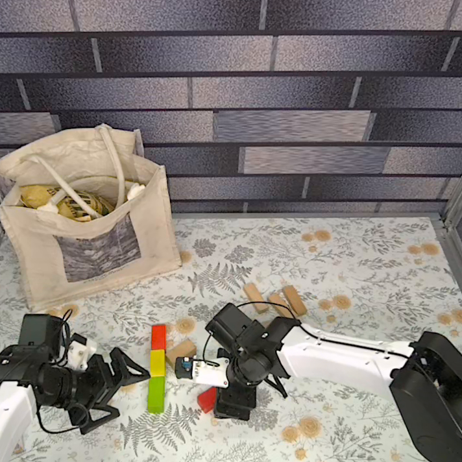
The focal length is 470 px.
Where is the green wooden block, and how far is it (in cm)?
(156, 387), 92.2 cm
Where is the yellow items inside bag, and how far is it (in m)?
(31, 196), 0.924 m
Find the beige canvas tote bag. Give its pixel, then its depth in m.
(81, 210), 0.915 m
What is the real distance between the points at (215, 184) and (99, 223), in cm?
44.1
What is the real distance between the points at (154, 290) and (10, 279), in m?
0.340
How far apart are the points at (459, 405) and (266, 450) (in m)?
0.428
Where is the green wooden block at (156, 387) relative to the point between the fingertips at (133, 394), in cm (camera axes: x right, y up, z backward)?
2.9, -2.0, -11.4
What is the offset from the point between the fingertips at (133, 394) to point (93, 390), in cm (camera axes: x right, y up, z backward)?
-4.9, 3.1, 8.6
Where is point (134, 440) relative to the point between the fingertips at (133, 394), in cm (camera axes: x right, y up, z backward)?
-0.7, -10.4, -6.5
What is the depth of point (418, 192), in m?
1.227
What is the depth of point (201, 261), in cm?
114.5
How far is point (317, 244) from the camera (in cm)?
118.1
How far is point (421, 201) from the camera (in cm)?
124.9
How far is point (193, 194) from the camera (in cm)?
122.7
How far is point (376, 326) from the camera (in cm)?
103.2
